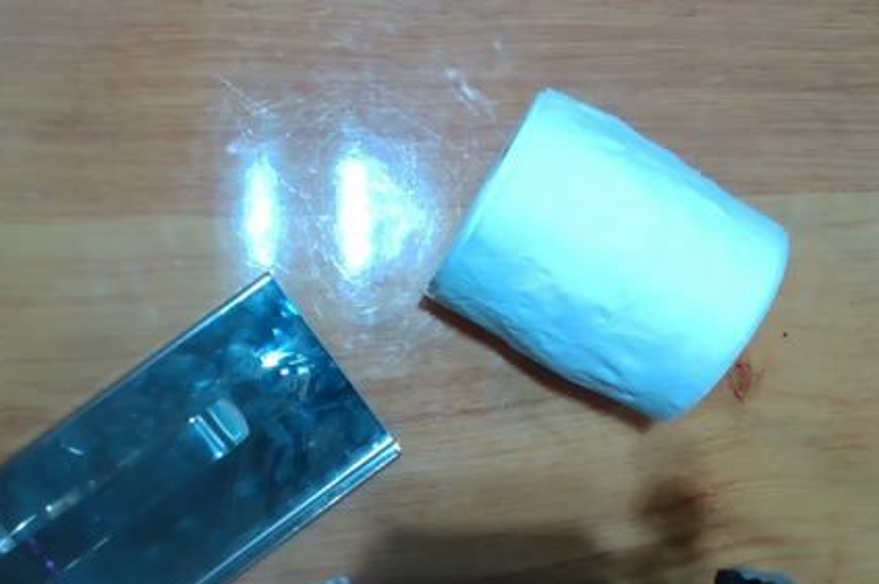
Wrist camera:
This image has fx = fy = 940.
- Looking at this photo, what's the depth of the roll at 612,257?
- 33.9 centimetres.
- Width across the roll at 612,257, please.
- 11.1 centimetres.
